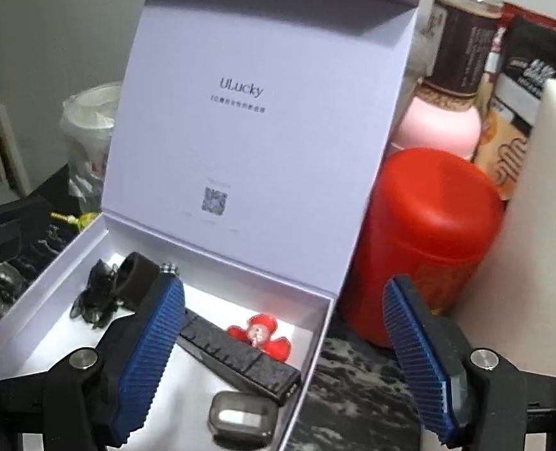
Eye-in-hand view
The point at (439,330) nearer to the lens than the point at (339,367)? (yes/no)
Yes
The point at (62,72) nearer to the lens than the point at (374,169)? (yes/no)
No
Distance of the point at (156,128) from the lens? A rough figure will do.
305 millimetres
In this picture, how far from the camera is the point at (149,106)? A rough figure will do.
303 millimetres
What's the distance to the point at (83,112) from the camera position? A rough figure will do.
321 millimetres
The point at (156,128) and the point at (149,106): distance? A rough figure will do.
21 millimetres
